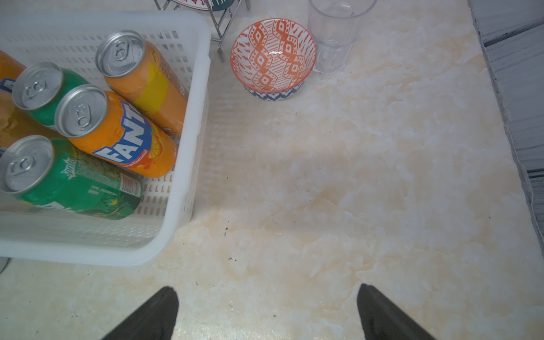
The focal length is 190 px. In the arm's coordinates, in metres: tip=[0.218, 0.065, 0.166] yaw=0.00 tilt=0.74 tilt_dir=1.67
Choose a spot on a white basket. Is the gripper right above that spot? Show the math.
White basket: pixel (57, 236)
Spot straight below the gripper: (280, 256)
Error right in the image ≈ -0.211 m
Error up in the image ≈ 0.021 m
Image right, in the arm's axes = (cos(yaw), sin(yaw)) = (cos(0.00), sin(0.00)) = (1.000, 0.000)
Image up, in the arm's axes = (-sin(yaw), cos(yaw)) = (0.000, 1.000)
Move = error right × image right + error up × image up = -0.211 × (1.000, 0.000) + 0.021 × (0.000, 1.000) = (-0.211, 0.021) m
Goal = tip + move = (0.218, 0.065) + (-0.211, 0.021) = (0.007, 0.086) m
Length of the move = √((-0.211)² + 0.021²) = 0.212 m
Lined up (within 0.02 m)? 0.212 ≥ 0.02, so no
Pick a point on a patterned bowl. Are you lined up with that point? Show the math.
Patterned bowl: pixel (272, 53)
Spot straight below the gripper: (280, 256)
Error right in the image ≈ -0.009 m
Error up in the image ≈ 0.279 m
Image right, in the arm's axes = (cos(yaw), sin(yaw)) = (cos(0.00), sin(0.00)) = (1.000, 0.000)
Image up, in the arm's axes = (-sin(yaw), cos(yaw)) = (0.000, 1.000)
Move = error right × image right + error up × image up = -0.009 × (1.000, 0.000) + 0.279 × (0.000, 1.000) = (-0.009, 0.279) m
Goal = tip + move = (0.218, 0.065) + (-0.009, 0.279) = (0.209, 0.344) m
Length of the move = √((-0.009)² + 0.279²) = 0.279 m
Lined up (within 0.02 m)? 0.279 ≥ 0.02, so no
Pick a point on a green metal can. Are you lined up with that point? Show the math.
Green metal can: pixel (44, 82)
Spot straight below the gripper: (280, 256)
Error right in the image ≈ -0.234 m
Error up in the image ≈ 0.161 m
Image right, in the arm's axes = (cos(yaw), sin(yaw)) = (cos(0.00), sin(0.00)) = (1.000, 0.000)
Image up, in the arm's axes = (-sin(yaw), cos(yaw)) = (0.000, 1.000)
Move = error right × image right + error up × image up = -0.234 × (1.000, 0.000) + 0.161 × (0.000, 1.000) = (-0.234, 0.161) m
Goal = tip + move = (0.218, 0.065) + (-0.234, 0.161) = (-0.016, 0.226) m
Length of the move = √((-0.234)² + 0.161²) = 0.284 m
Lined up (within 0.02 m)? 0.284 ≥ 0.02, so no
